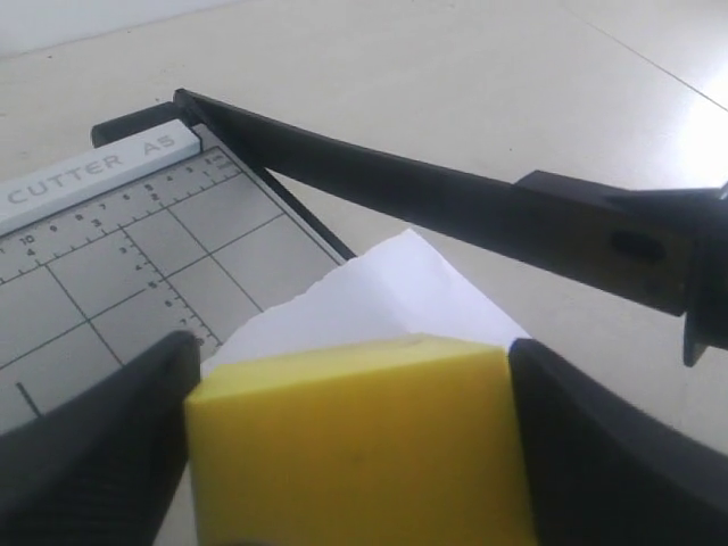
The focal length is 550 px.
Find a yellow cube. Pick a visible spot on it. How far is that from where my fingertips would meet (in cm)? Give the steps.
Where the fingertips would meet: at (354, 376), depth: about 12.1 cm
Yellow cube: at (382, 443), depth: about 9.5 cm
Forward = object depth - fingertip depth = 9.5 - 12.1 = -2.6 cm
Right of the fingertips: about 0.5 cm
Down from the fingertips: about 0.5 cm
Total distance = sqrt(forward^2 + right^2 + down^2) = sqrt((-2.6)^2 + 0.5^2 + 0.5^2) = 2.7 cm
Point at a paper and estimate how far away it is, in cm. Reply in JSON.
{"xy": [400, 289], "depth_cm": 23.1}
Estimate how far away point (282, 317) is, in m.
0.210
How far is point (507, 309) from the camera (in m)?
0.284
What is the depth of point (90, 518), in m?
0.071
